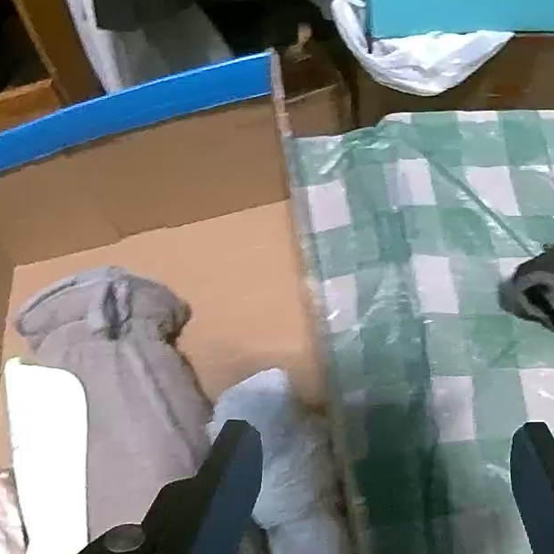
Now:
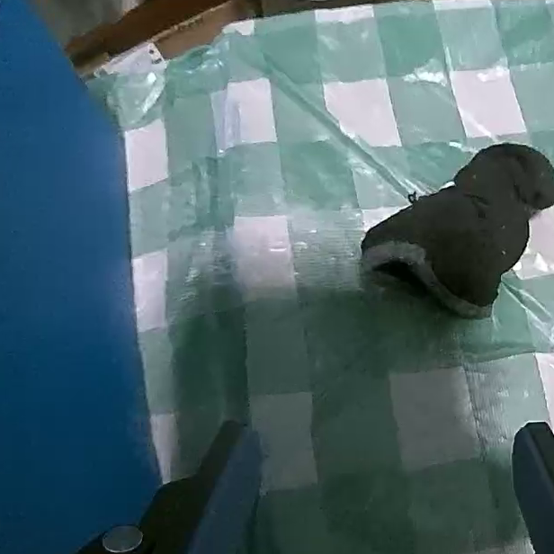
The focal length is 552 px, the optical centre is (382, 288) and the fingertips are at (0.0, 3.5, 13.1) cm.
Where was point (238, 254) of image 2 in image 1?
[415, 280]
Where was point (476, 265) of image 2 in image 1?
out of view
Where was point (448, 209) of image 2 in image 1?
out of view
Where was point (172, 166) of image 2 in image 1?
[354, 215]
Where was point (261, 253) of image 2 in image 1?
[431, 281]
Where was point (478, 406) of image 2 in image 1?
out of view
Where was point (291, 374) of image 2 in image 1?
[457, 364]
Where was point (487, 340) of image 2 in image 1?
out of view
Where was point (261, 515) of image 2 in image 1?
[436, 460]
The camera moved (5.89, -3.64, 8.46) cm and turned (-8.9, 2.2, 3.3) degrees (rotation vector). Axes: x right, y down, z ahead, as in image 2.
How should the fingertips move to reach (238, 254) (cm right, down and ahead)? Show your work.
In image 1: (415, 280)
Lens distortion: small
Corrected for the turn = (415, 280) rotated by (8.9, -2.2, -3.3) degrees = (391, 192)
Shift in x = 391 - 238 = 153 px
Pixels from centre = 391 - 382 = 9 px
Depth = (focal length * move right - pixels from centre * move ahead) / shift = (552 * 5.89 - 9 * 8.46) / 153 = (3251.28 - 76.14) / 153 = 3175.14 / 153 = 20.8 cm
Right of the camera = (x - centre x) * depth / focal length = (238 - 382) * 20.8 / 552 = -5.4 cm
Down from the camera = (y - centre y) * depth / focal length = (254 - 288) * 20.8 / 552 = -1.3 cm
Offset = (right, down, depth) - fingertips = (-5.4, -1.3, 20.8) - (0.0, 3.5, 13.1) = (-5.4, -4.8, 7.7) cm
Between the fingers? no
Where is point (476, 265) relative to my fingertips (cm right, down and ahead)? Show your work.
In image 1: out of view, so can't triangulate
Estimated depth ≈ 17.5 cm
Right of the camera = (x - centre x) * depth / focal length = (476 - 382) * 17.5 / 552 = 3.0 cm
Down from the camera = (y - centre y) * depth / focal length = (265 - 288) * 17.5 / 552 = -0.7 cm
Offset = (right, down, depth) - fingertips = (3.0, -0.7, 17.5) - (0.0, 3.5, 13.1) = (3.0, -4.2, 4.4) cm
Between the fingers? no
